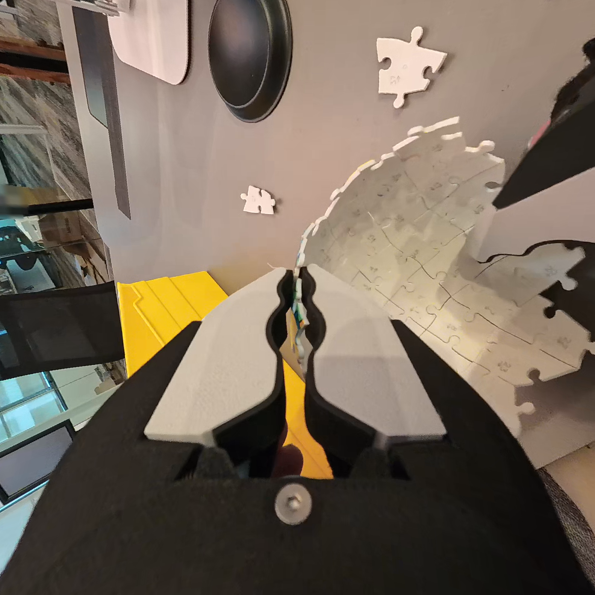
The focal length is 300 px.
distance camera the grey table near (326, 50)
Answer: About 7.4 inches.
How far is the half-built puzzle ball near (423, 245) from me, looking through this camera?
Answer: About 7.0 inches.
From where the camera stands, is pixel (585, 555) or pixel (434, 41) closer?
Answer: Pixel (434, 41).
Camera-wise, pixel (152, 500) or pixel (376, 263), which is closer?
Answer: Pixel (152, 500).
Would you say pixel (55, 163) or pixel (580, 463) is farther from the camera?
Answer: Pixel (55, 163).
Estimate depth: pixel (509, 41).
Answer: About 5.2 inches.
